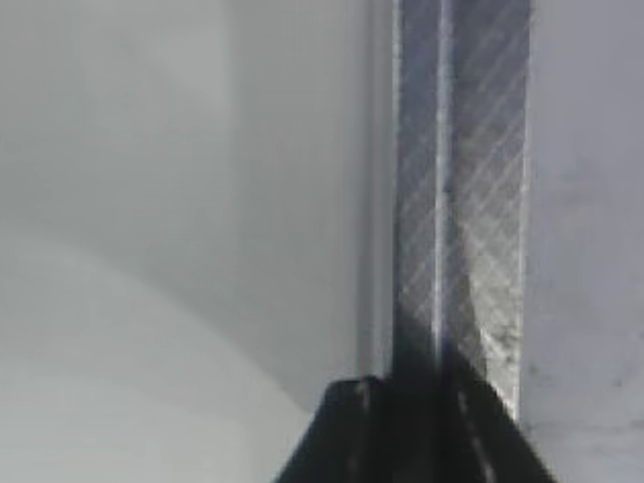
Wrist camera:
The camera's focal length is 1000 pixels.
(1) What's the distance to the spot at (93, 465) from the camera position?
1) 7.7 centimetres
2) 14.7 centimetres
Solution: 2)
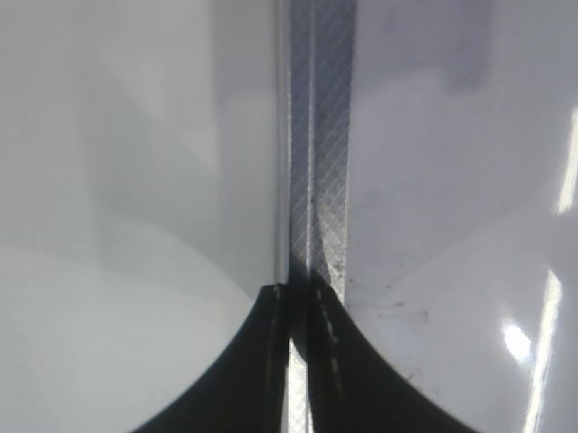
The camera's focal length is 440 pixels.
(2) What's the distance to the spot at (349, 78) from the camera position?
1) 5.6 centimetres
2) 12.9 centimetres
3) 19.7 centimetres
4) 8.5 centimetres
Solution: 2)
